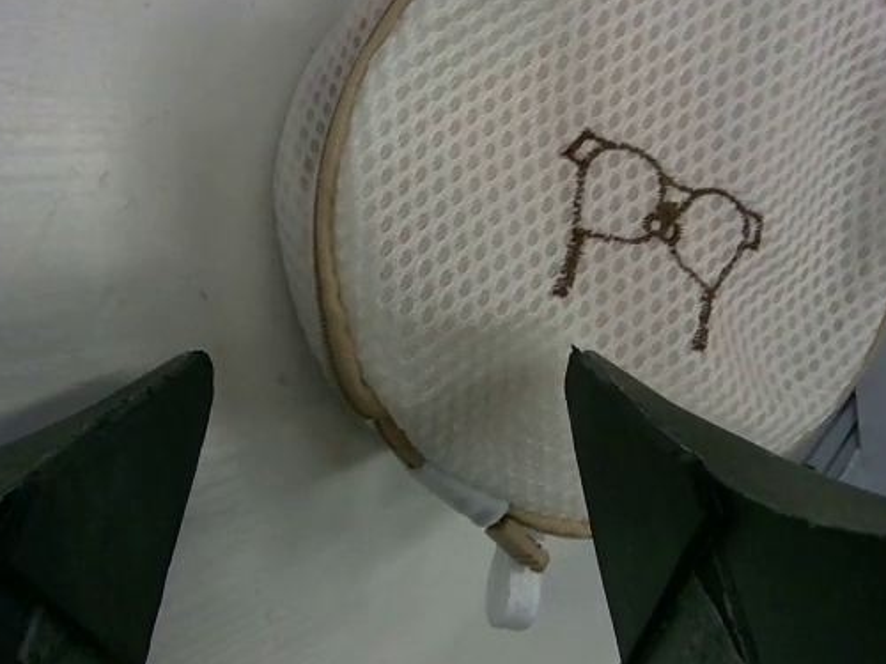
(1) How far forward of the tool tip is the laundry bag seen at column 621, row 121, along the tool axis?
Solution: About 4.6 centimeters
(2) How far should you strafe to line up with the laundry bag?
Solution: Right 5.1 centimeters
